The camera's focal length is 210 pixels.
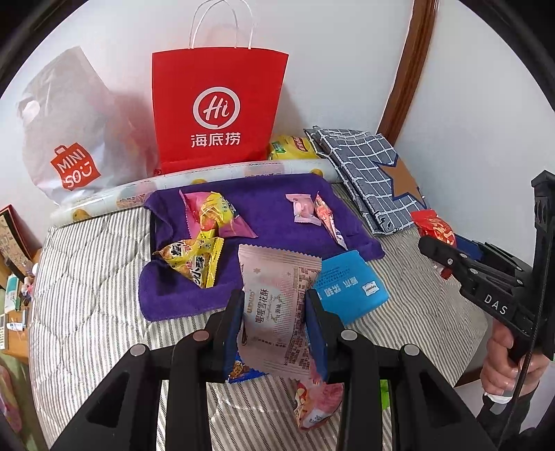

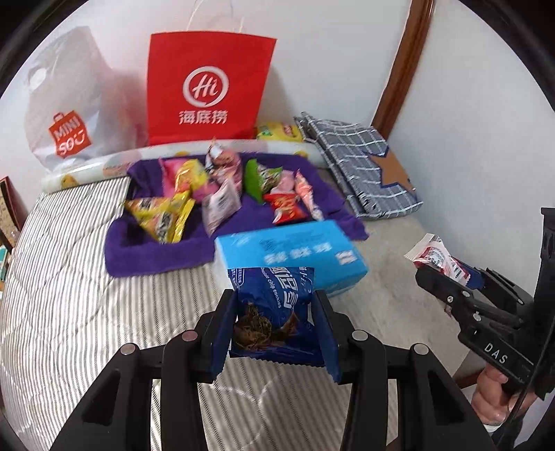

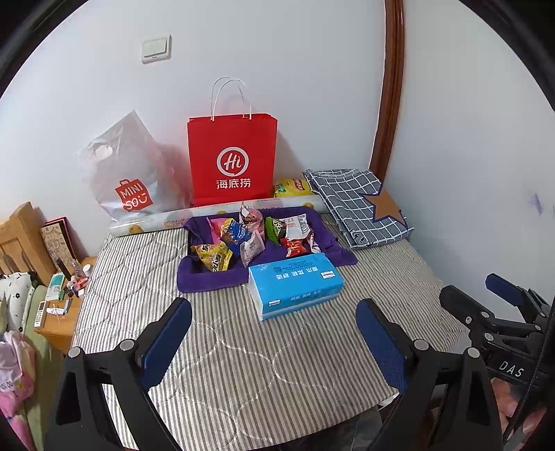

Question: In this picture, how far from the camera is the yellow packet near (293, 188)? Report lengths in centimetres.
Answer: Its depth is about 67.8 centimeters.

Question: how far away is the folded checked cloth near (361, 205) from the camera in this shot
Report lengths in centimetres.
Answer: The folded checked cloth near (361, 205) sits about 62.3 centimeters away.

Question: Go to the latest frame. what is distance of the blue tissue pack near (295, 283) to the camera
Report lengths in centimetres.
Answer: About 35.4 centimeters from the camera.

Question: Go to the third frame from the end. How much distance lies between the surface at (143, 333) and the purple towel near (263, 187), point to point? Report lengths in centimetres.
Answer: Somewhere around 32.1 centimeters.

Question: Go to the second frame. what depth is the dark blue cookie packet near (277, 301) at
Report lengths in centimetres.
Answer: Depth: 11.1 centimeters.

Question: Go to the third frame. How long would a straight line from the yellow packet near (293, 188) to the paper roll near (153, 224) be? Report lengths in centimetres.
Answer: Roughly 44.2 centimeters.

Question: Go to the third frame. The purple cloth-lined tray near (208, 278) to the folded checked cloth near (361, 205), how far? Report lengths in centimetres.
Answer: Roughly 49.7 centimeters.

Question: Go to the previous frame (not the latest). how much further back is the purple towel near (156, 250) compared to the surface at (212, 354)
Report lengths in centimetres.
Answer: 13.8 centimeters behind.

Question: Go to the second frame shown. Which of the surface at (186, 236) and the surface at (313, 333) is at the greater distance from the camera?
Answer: The surface at (186, 236), I'd say.

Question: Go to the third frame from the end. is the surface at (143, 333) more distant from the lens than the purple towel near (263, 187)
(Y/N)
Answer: N.

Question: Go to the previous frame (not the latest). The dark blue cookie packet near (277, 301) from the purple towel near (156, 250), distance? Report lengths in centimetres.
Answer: Just about 16.3 centimeters.

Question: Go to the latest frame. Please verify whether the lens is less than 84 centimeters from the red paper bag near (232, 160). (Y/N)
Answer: Y.

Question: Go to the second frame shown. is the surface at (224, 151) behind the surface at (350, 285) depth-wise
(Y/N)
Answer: Y.

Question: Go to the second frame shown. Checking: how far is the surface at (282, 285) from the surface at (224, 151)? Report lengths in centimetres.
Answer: I'd say 25.5 centimeters.

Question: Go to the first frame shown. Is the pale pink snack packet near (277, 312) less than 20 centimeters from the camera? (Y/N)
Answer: Y.

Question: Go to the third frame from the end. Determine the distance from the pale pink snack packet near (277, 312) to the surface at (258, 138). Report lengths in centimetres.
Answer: Roughly 37.3 centimeters in a straight line.

